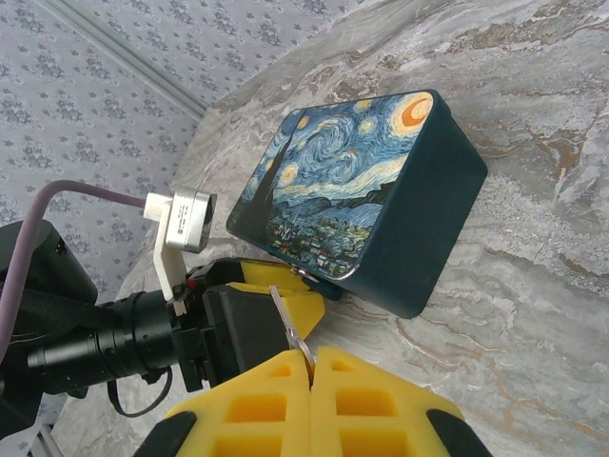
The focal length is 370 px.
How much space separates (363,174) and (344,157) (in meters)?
0.03

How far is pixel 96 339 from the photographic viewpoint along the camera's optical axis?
22.1 cm

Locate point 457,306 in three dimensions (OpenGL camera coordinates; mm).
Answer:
(93, -48, -228)

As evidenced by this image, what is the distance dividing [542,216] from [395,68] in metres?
0.25

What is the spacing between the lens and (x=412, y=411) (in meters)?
0.06

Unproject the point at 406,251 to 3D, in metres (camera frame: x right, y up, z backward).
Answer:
(0.059, -0.014, -0.219)

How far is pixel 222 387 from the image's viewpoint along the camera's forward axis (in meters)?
0.07

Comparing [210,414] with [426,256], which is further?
[426,256]

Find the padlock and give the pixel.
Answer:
(326, 284)

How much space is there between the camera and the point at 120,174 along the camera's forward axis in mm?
786

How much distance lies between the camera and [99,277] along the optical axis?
2.422 feet

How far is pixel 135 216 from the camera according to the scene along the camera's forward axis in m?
0.80

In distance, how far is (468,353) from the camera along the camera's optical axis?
21.0cm

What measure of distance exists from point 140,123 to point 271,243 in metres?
0.70

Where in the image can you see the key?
[288,322]

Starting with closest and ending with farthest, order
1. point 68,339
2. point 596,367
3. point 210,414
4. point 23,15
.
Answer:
point 210,414 → point 596,367 → point 68,339 → point 23,15

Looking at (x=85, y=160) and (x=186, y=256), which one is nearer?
(x=186, y=256)

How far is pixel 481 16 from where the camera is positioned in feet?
1.11

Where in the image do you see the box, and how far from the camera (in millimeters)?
(362, 181), 222 millimeters

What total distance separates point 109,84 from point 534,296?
87.1 cm
